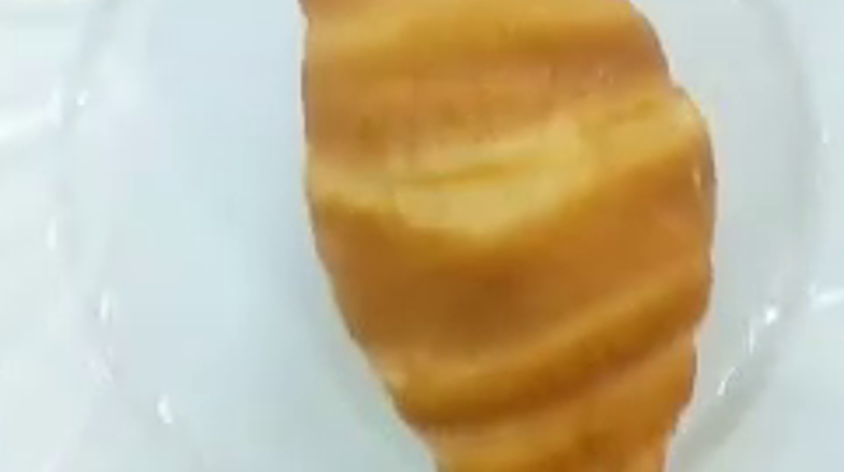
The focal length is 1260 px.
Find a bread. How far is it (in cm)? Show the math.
Location: (502, 176)
Endpoints: (305, 203), (711, 193)
Span in the image = √((711 - 305)² + (203 - 193)²) = 406 px
Actual span ≈ 6.8 cm
Depth = focal length · actual span / span in the image = 1260 · 6.8 / 406 = 21.1 cm
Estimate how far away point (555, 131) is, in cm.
19.8
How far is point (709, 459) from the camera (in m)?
0.245
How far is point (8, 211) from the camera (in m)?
0.231
